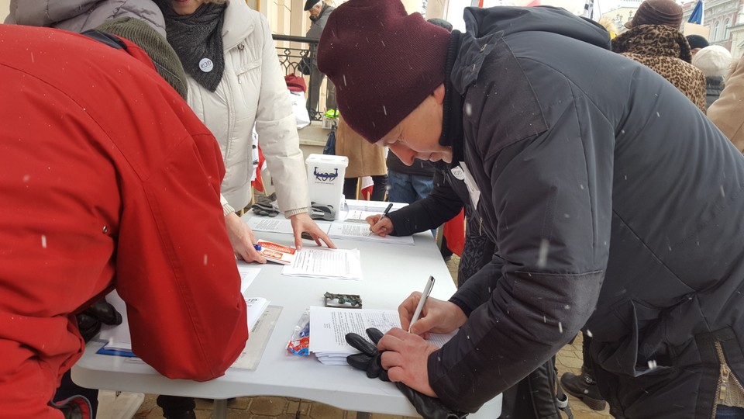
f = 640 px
Q1. Which one is more in the foreground, the pen in woman's hand at pixel x=421, y=301 or the black jacket sleeve at pixel x=428, y=209?
A1. the pen in woman's hand

